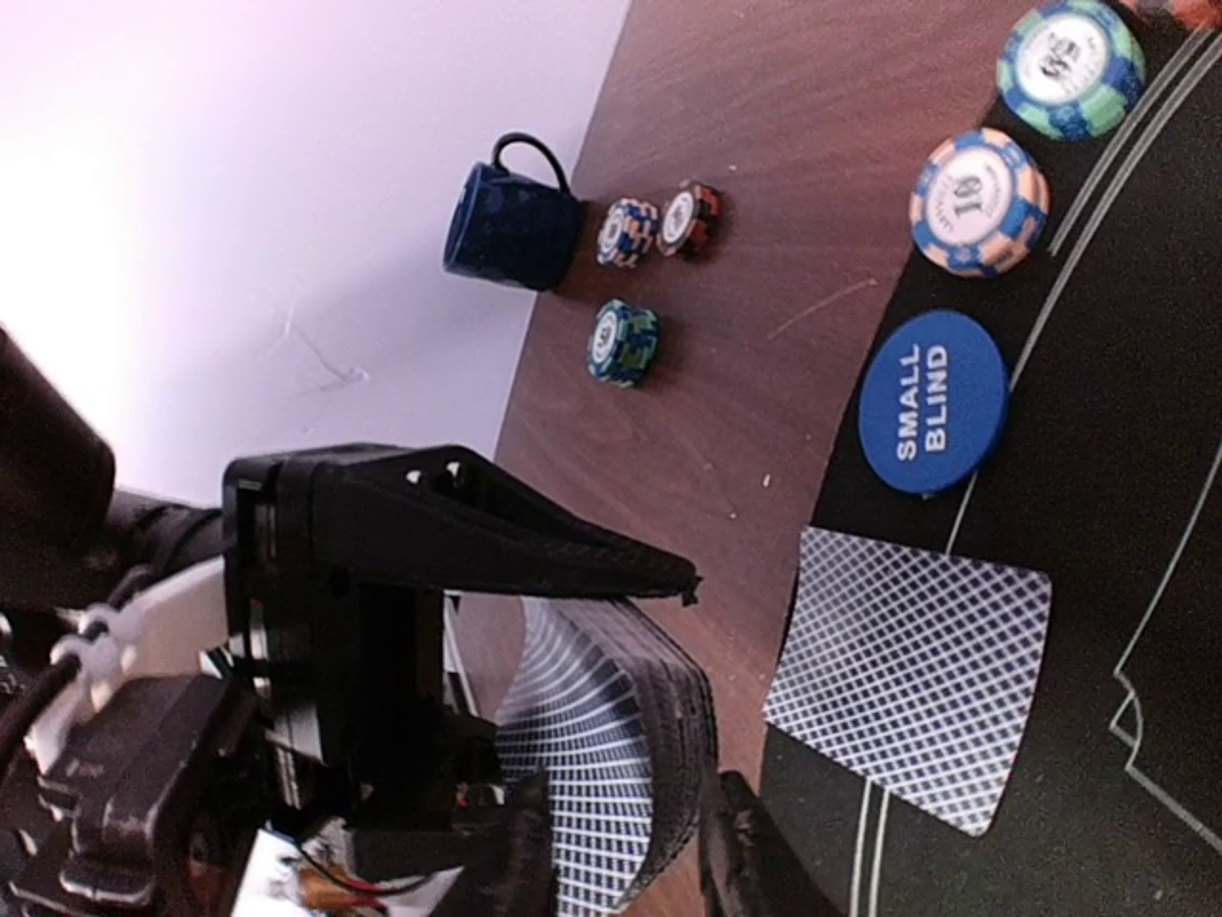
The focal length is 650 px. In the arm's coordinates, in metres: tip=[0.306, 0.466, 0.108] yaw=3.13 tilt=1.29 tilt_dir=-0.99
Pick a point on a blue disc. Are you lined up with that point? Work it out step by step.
Blue disc: pixel (936, 390)
Going straight down, the gripper lands at: (631, 800)
Error right in the image ≈ 0.019 m
Error up in the image ≈ 0.090 m
Image right, in the arm's axes = (cos(yaw), sin(yaw)) = (cos(3.13), sin(3.13)) = (-1.000, 0.012)
Image up, in the arm's axes = (-sin(yaw), cos(yaw)) = (-0.012, -1.000)
Move = error right · image right + error up · image up = 0.019 · (-1.000, 0.012) + 0.090 · (-0.012, -1.000) = (-0.020, -0.090) m
Target = tip + move = (0.306, 0.466) + (-0.020, -0.090) = (0.286, 0.376) m
Length of the move = √((-0.020)² + (-0.090)²) = 0.092 m
Lined up (within 0.02 m)? 0.092 ≥ 0.02, so no
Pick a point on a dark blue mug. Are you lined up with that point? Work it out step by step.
Dark blue mug: pixel (516, 228)
Going straight down, the gripper lands at: (631, 800)
Error right in the image ≈ -0.211 m
Error up in the image ≈ 0.362 m
Image right, in the arm's axes = (cos(yaw), sin(yaw)) = (cos(3.13), sin(3.13)) = (-1.000, 0.012)
Image up, in the arm's axes = (-sin(yaw), cos(yaw)) = (-0.012, -1.000)
Move = error right · image right + error up · image up = -0.211 · (-1.000, 0.012) + 0.362 · (-0.012, -1.000) = (0.207, -0.365) m
Target = tip + move = (0.306, 0.466) + (0.207, -0.365) = (0.513, 0.101) m
Length of the move = √(0.207² + (-0.365)²) = 0.420 m
Lined up (within 0.02 m)? 0.420 ≥ 0.02, so no
